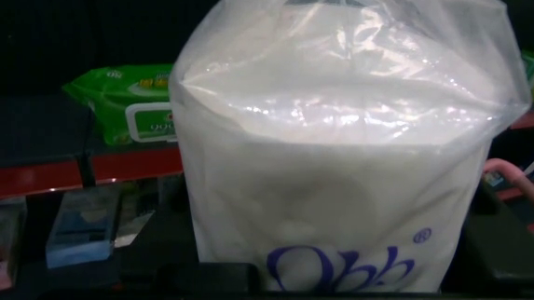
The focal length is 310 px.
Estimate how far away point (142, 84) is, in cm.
36.5
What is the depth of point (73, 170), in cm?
39.0
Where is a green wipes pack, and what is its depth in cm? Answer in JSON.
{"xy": [123, 91], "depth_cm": 35.1}
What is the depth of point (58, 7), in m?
0.51
